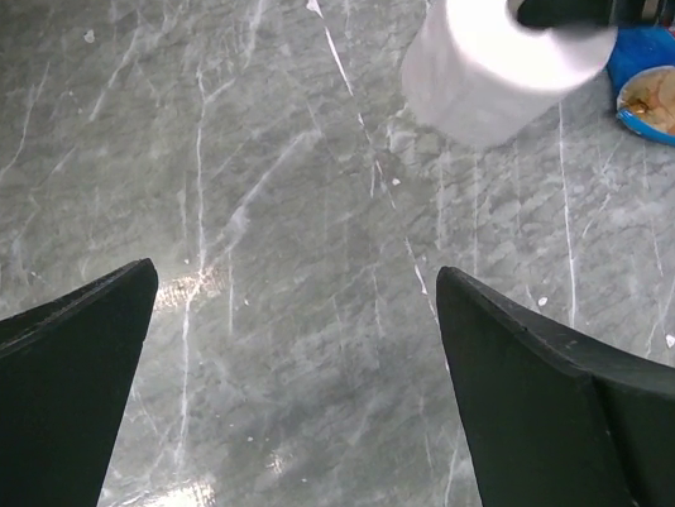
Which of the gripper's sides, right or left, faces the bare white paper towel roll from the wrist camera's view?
right
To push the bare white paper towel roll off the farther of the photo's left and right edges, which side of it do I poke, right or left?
right
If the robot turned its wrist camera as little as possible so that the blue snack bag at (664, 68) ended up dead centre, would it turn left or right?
right
